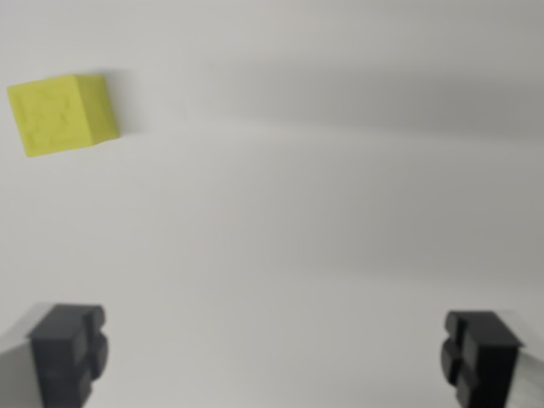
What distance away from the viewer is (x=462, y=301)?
16.11 inches

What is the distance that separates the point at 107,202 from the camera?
0.393 m

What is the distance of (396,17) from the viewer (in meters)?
0.350

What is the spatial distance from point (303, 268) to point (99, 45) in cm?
26.2

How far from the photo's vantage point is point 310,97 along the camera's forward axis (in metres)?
0.366

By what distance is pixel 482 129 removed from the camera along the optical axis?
37.0 centimetres

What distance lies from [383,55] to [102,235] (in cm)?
29.6

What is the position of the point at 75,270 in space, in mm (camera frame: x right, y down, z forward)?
(-192, 62, 409)

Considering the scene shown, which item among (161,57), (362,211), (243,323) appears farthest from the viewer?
(243,323)

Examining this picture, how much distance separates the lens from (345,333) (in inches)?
16.53

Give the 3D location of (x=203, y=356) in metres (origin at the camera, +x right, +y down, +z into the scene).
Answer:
(-0.074, 0.150, 0.429)

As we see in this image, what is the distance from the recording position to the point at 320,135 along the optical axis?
374 mm

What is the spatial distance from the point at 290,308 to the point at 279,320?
0.054ft

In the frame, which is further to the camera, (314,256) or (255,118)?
(314,256)

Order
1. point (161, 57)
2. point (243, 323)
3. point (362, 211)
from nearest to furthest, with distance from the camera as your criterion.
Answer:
1. point (161, 57)
2. point (362, 211)
3. point (243, 323)

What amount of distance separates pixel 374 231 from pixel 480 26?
0.190 meters

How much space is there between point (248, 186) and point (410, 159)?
14.4 centimetres

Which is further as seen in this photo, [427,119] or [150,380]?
[150,380]

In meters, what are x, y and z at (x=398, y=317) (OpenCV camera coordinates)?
(0.115, 0.108, 0.415)

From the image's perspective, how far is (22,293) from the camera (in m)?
0.416

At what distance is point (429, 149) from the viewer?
0.375m

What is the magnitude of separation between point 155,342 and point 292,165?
0.726 feet

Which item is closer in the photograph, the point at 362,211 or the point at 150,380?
the point at 362,211
